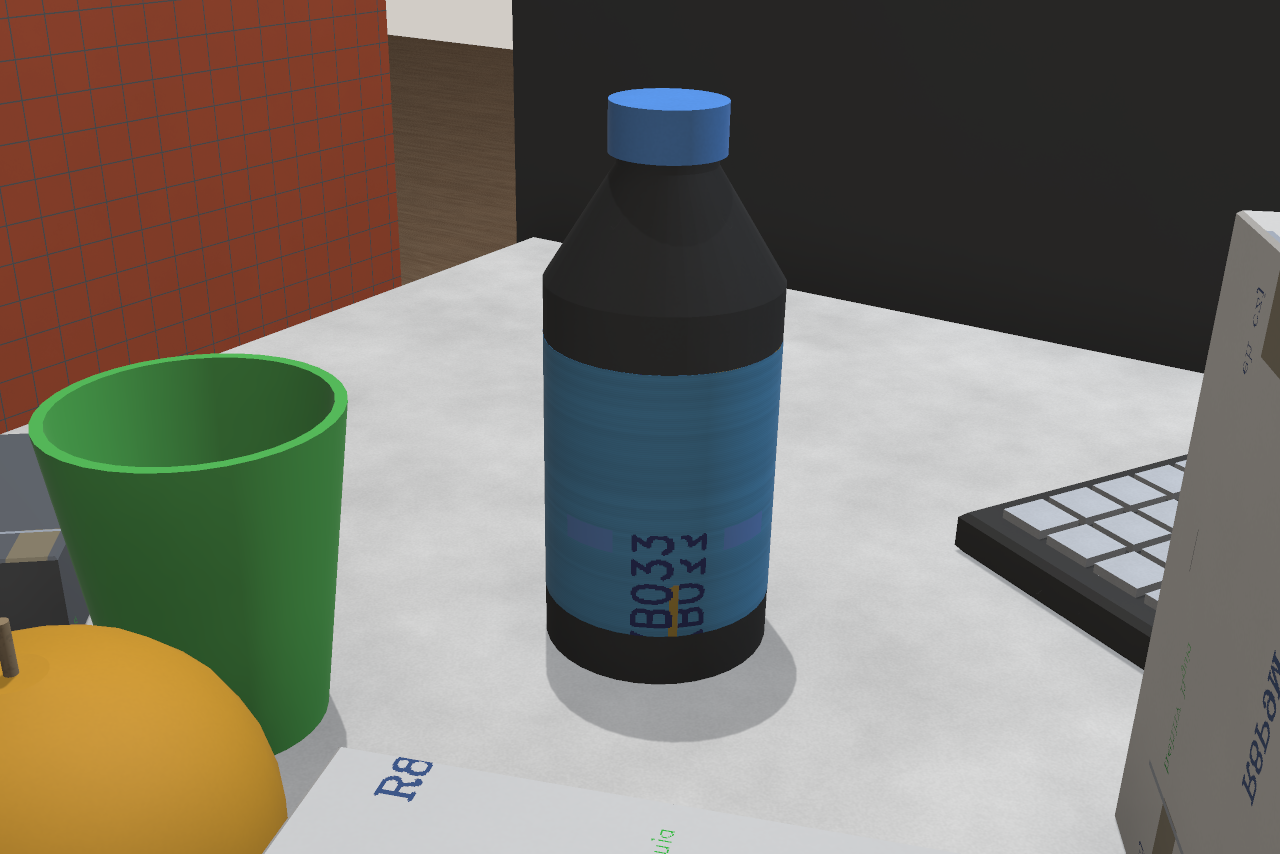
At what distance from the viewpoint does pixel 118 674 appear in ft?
0.75

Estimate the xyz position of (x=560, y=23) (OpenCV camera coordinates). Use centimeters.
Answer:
(-4.1, -20.9, 69.5)

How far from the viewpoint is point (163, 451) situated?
1.123ft

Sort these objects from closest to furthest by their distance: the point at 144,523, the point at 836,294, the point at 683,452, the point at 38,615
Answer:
the point at 144,523 < the point at 683,452 < the point at 38,615 < the point at 836,294

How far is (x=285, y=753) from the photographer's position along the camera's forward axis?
33.0cm

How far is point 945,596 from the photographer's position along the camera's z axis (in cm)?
40.4

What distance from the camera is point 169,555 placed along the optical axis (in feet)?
0.95

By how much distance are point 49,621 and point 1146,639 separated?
0.30m

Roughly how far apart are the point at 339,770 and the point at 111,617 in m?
0.14

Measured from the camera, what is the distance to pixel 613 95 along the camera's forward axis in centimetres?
33.0

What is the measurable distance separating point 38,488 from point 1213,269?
0.46 meters

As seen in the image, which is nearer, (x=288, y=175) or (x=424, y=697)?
(x=424, y=697)

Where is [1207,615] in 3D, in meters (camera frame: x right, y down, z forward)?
(0.108, 0.036, 0.256)

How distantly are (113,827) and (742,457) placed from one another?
178 millimetres

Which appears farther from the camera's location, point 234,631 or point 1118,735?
point 1118,735

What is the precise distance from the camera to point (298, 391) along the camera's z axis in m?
0.34

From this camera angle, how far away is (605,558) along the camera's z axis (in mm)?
347
